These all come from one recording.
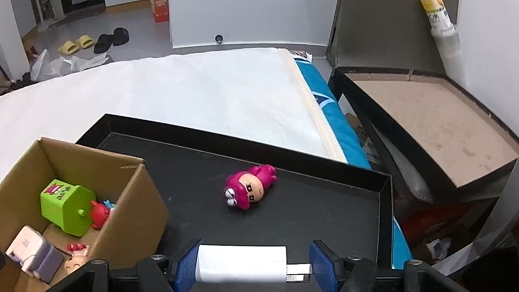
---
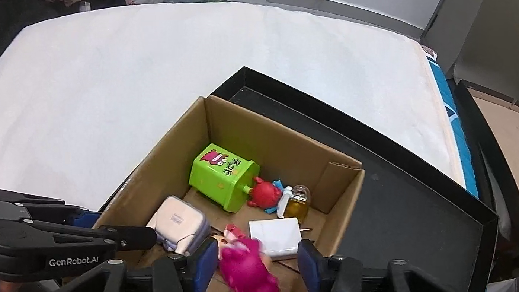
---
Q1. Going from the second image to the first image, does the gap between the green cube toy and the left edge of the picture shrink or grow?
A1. Shrink

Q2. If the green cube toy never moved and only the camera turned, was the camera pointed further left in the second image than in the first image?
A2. Yes

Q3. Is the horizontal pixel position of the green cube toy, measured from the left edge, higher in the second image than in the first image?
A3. Yes

